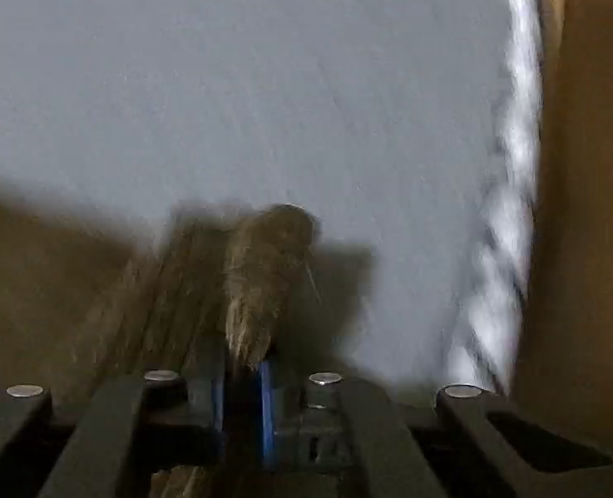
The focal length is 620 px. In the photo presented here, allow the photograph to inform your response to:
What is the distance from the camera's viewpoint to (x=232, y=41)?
0.245m

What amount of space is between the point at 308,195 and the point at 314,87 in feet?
0.158

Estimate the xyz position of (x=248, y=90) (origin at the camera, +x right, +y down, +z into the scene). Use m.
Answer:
(-0.021, -0.059, 0.226)

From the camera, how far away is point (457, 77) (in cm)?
19.9

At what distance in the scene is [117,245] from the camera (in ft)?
0.667

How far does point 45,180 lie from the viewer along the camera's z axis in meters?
0.234

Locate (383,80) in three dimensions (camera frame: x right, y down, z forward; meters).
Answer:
(0.027, -0.058, 0.207)

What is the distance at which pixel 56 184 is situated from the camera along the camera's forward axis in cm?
23.1

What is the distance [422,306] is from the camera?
0.160 m

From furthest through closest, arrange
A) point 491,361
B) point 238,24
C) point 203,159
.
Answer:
point 238,24, point 203,159, point 491,361

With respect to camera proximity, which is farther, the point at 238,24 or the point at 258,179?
the point at 238,24

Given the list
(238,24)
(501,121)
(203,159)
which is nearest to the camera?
(501,121)

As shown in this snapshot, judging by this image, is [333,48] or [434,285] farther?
[333,48]

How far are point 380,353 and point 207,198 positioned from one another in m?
0.081

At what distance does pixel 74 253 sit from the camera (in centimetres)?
20.7

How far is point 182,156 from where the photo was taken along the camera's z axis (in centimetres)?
21.7

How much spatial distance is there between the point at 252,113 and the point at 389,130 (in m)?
0.052

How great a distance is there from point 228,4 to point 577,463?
24.4cm

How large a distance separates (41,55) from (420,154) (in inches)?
8.43

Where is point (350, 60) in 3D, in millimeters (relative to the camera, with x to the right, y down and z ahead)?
(17, -68, 218)

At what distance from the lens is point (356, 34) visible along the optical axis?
225 millimetres

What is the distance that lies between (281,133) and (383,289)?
72mm

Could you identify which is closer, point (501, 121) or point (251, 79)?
point (501, 121)
